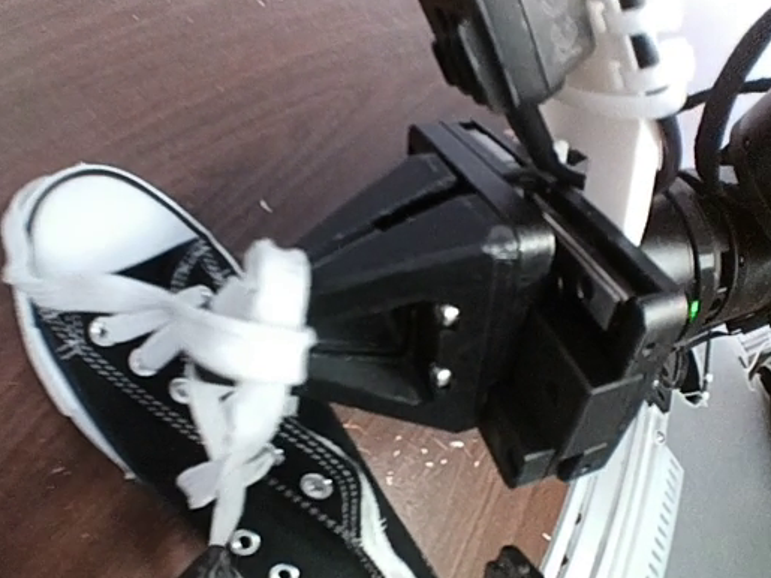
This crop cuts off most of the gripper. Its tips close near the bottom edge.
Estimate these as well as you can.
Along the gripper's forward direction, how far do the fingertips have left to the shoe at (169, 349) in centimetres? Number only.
7.1
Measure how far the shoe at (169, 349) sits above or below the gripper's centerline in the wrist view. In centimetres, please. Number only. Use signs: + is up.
1.2
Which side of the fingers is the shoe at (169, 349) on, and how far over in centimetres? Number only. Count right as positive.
-6.2
